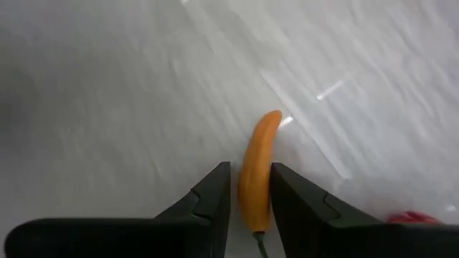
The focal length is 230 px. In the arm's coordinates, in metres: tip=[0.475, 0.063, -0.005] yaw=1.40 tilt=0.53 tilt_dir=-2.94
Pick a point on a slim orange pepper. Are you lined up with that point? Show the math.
Slim orange pepper: at (259, 168)
Where the gripper would land: (252, 169)
Gap right in the image ≈ 0.004 m
Gap up in the image ≈ 0.001 m
Image right, in the arm's axes = (cos(yaw), sin(yaw)) = (cos(1.40), sin(1.40)) = (0.170, 0.985)
Image up, in the arm's axes = (-sin(yaw), cos(yaw)) = (-0.985, 0.170)
Move = gap right × image right + gap up × image up = 0.004 × (0.170, 0.985) + 0.001 × (-0.985, 0.170) = (0.000, 0.004) m
Goal = tip + move = (0.475, 0.063) + (0.000, 0.004) = (0.475, 0.067) m
Length of the move = √(0.000² + 0.004²) = 0.004 m
Lined up (within 0.02 m)? 0.004 < 0.02, so yes
